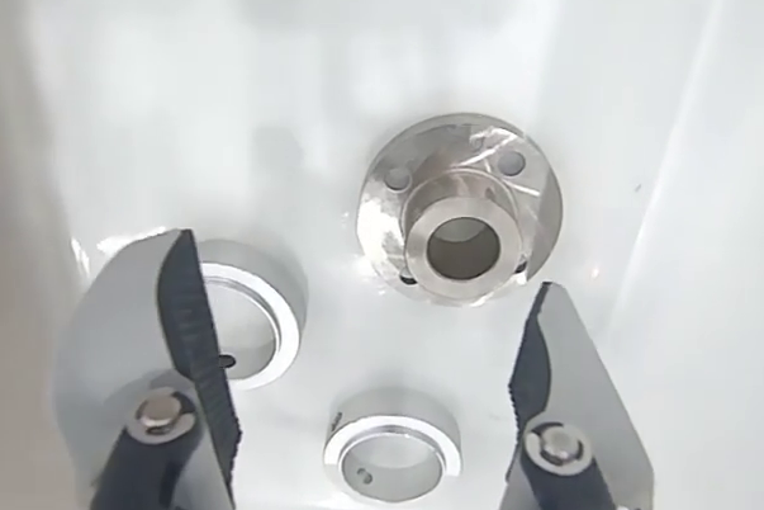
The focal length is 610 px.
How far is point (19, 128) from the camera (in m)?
0.17
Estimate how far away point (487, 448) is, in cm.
22.5
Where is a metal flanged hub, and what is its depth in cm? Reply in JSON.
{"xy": [461, 197], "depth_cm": 14.7}
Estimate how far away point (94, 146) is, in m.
0.17
